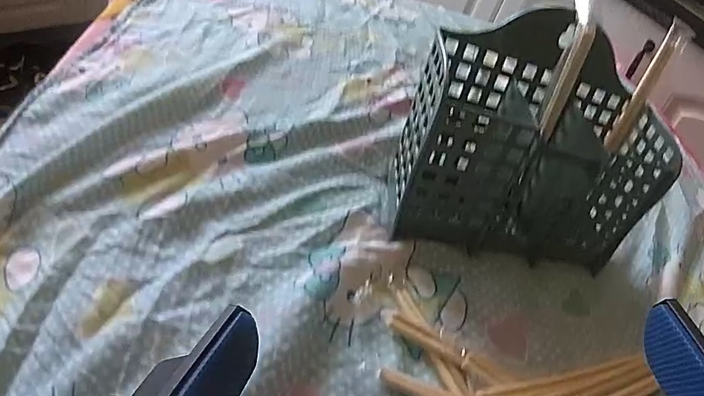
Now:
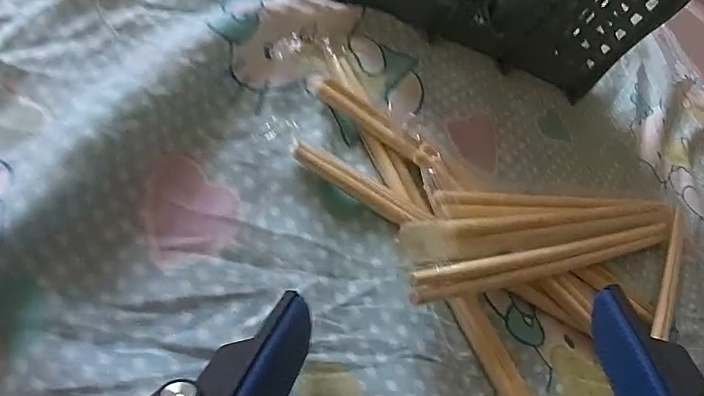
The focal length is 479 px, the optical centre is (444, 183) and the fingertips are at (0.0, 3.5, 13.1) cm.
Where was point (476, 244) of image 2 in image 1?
out of view
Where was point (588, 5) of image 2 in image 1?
[593, 202]
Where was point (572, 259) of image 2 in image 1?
out of view
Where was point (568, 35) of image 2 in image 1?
[581, 226]
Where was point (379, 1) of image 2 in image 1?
[426, 232]
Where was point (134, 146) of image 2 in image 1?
[273, 385]
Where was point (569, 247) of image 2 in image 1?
out of view
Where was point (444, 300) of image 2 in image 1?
out of view
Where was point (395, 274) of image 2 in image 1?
out of view
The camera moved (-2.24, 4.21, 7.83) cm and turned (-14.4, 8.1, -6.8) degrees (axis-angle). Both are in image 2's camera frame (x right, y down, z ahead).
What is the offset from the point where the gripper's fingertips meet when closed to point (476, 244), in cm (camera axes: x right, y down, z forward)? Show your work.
Match in image 1: out of view, so can't triangulate
Estimated depth: about 15.5 cm
Right of the camera = (x - centre x) * depth / focal length = (476 - 444) * 15.5 / 479 = 1.0 cm
Down from the camera = (y - centre y) * depth / focal length = (244 - 183) * 15.5 / 479 = 2.0 cm
Offset = (right, down, depth) - fingertips = (1.0, 2.0, 15.5) - (0.0, 3.5, 13.1) = (1.0, -1.5, 2.4) cm
Between the fingers? no
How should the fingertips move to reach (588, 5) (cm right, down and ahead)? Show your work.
Match in image 1: (593, 202)
Lens distortion: too large to triangulate
Estimated depth: about 24.1 cm
Right of the camera: about 7.9 cm
Down from the camera: about -9.8 cm
Offset = (right, down, depth) - fingertips = (7.9, -9.8, 24.1) - (0.0, 3.5, 13.1) = (7.9, -13.3, 11.0) cm
Between the fingers? no
